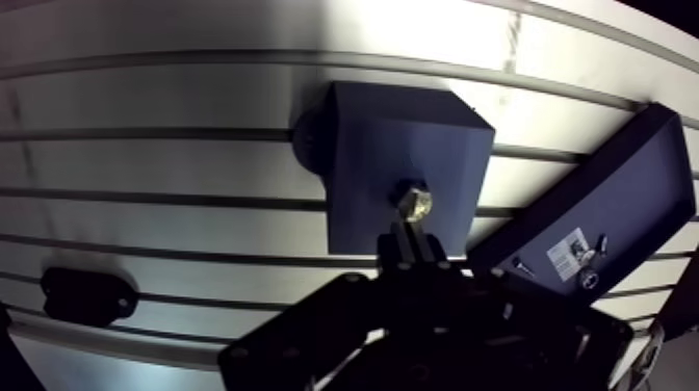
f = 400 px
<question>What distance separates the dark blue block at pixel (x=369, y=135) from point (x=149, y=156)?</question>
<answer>15.9 cm</answer>
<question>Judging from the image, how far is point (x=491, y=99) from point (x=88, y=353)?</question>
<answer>43.3 cm</answer>
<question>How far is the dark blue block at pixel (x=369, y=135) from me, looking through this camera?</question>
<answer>17.5 cm</answer>
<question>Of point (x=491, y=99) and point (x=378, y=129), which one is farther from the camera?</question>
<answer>point (x=491, y=99)</answer>
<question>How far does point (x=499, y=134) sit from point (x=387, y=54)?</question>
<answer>9.4 cm</answer>
